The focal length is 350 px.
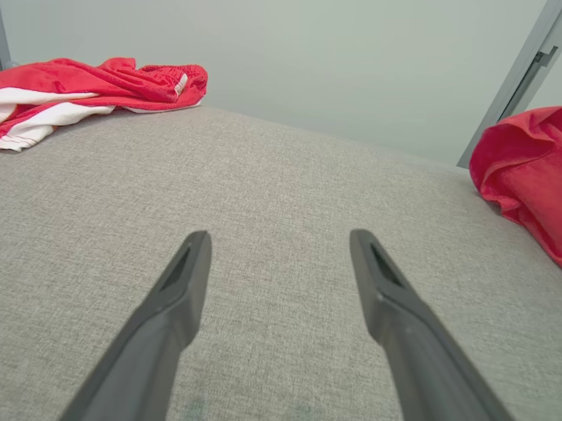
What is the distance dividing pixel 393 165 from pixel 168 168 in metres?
0.236

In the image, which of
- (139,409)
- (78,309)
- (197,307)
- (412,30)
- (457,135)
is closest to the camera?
(139,409)

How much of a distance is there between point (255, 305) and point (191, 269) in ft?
0.374

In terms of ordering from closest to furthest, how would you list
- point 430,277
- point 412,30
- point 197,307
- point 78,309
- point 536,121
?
point 197,307, point 78,309, point 430,277, point 536,121, point 412,30

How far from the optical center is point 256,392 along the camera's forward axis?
159 millimetres

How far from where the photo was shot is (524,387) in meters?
0.180

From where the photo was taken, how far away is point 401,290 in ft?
0.255

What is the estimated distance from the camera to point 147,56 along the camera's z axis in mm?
685

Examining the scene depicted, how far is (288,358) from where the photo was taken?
173 mm

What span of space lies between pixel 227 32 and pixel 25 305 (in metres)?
0.597

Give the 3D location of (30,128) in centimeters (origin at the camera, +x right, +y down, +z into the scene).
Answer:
(-20.9, -6.9, 29.3)

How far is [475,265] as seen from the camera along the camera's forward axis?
251 mm

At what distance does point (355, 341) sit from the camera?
0.185m

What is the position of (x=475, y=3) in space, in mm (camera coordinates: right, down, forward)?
(317, -338, 554)

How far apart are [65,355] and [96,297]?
32 millimetres

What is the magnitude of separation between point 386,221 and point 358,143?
0.177 metres

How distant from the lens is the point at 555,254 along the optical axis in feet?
0.901

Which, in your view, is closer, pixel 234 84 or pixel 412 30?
pixel 412 30

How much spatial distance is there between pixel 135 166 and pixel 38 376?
0.564 feet

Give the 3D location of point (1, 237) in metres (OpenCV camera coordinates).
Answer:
(-0.164, 0.016, 0.205)

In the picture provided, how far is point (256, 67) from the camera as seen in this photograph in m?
0.669

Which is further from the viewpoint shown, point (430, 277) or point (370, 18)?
point (370, 18)

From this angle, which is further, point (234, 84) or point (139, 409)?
point (234, 84)
